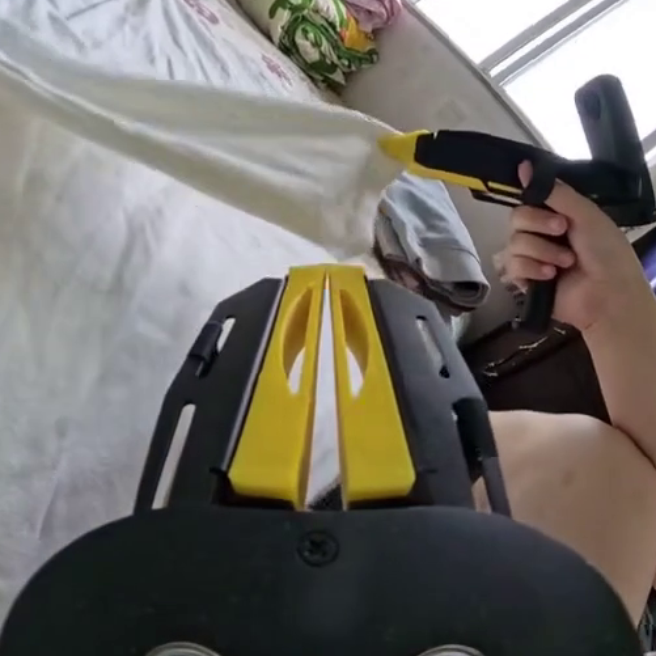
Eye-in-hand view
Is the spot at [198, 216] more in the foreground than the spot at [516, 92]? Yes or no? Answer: Yes.
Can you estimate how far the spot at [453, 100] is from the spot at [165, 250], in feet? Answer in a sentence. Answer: The real-world distance between the spot at [165, 250] and the spot at [453, 100] is approximately 5.9 feet.
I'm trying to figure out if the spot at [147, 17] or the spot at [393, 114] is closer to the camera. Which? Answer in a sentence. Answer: Checking the spot at [147, 17] against the spot at [393, 114], the one with less depth is the spot at [147, 17].
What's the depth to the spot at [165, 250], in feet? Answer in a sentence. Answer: Relative to the camera, the spot at [165, 250] sits at a depth of 0.8 feet.
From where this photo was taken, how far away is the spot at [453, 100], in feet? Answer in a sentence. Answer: Along the camera's viewing axis, the spot at [453, 100] is 5.0 feet out.
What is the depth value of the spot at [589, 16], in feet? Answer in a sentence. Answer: The camera's distance to the spot at [589, 16] comes out to 4.1 feet.
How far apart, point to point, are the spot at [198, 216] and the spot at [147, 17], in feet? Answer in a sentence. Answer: distance from the spot at [198, 216] to the spot at [147, 17] is roughly 1.2 feet
